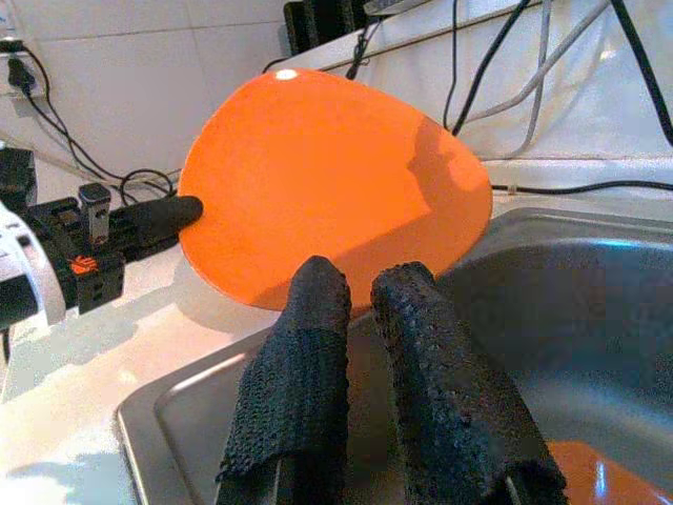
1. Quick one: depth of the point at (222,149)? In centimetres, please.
33.9 centimetres
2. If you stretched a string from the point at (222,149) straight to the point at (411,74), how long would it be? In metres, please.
0.351 metres
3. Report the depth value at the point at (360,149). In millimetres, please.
347 millimetres
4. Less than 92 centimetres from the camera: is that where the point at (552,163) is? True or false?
True
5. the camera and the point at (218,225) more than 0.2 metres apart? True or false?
True
